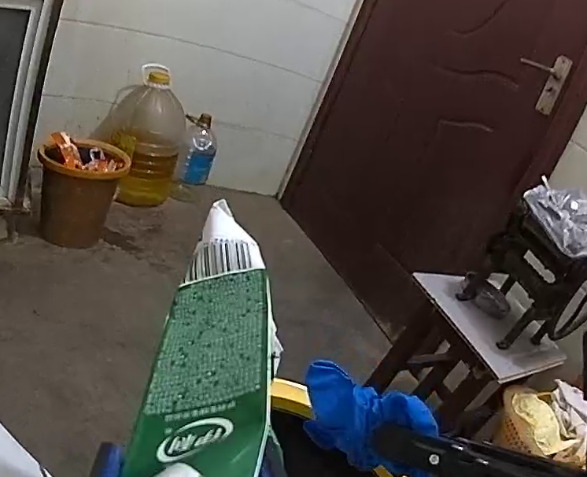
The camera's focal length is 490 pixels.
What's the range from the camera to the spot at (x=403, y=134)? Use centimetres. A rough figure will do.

168

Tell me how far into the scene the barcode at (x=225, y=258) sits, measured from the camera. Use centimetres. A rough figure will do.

18

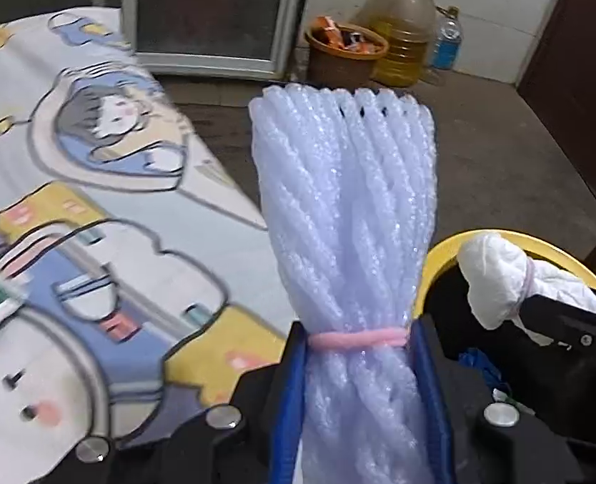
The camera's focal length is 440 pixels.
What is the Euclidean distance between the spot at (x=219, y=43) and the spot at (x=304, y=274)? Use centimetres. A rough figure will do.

129

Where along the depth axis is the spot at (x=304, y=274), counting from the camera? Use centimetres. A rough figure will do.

10

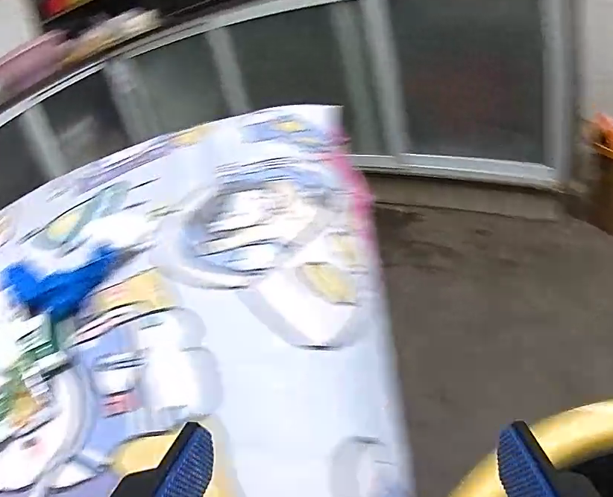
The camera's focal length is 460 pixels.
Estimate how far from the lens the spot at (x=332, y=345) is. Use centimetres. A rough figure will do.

30

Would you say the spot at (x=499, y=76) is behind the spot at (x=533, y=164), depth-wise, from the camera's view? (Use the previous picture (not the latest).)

Yes.

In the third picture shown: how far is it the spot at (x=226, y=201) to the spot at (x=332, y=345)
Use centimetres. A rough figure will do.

22

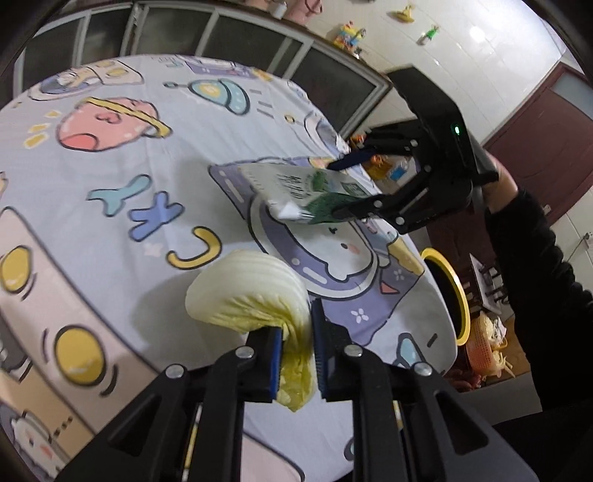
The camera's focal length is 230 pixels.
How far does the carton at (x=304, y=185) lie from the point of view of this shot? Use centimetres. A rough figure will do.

21

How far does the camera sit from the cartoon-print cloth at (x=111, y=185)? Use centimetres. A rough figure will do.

16

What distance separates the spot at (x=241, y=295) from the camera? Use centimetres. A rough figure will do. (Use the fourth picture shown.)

10

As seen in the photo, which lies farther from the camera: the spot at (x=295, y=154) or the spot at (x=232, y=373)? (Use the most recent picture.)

spot at (x=295, y=154)

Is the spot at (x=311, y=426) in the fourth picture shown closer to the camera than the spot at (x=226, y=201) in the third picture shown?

Yes.

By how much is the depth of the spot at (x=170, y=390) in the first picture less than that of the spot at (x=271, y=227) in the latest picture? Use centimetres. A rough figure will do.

12

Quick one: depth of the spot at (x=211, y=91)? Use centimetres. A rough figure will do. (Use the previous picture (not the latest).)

160

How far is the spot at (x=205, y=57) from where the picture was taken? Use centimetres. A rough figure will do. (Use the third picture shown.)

151

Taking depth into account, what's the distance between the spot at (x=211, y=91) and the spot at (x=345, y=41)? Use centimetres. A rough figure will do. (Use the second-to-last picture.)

60

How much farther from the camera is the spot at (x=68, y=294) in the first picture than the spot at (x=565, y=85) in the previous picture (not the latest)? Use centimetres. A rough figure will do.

20

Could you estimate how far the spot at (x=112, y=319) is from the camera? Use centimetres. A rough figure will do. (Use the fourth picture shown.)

12

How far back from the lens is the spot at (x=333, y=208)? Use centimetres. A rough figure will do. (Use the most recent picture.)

22

